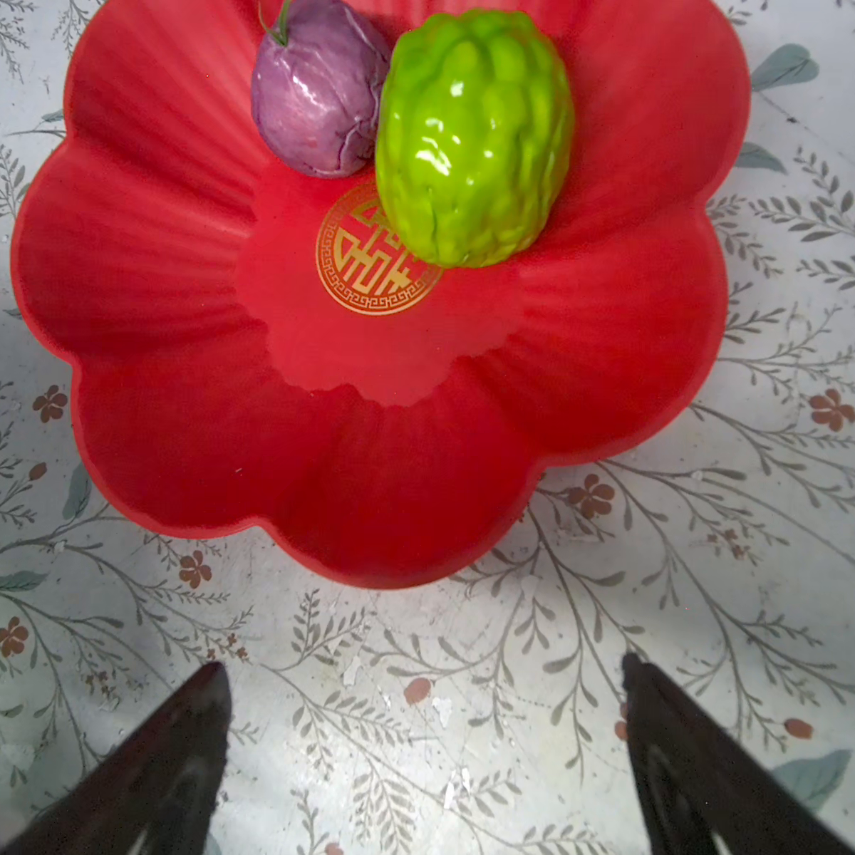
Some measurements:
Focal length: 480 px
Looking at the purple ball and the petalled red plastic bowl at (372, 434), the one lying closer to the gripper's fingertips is the petalled red plastic bowl.
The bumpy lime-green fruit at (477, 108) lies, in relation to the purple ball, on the right side of it in the image.
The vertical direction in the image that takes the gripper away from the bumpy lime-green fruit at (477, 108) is down.
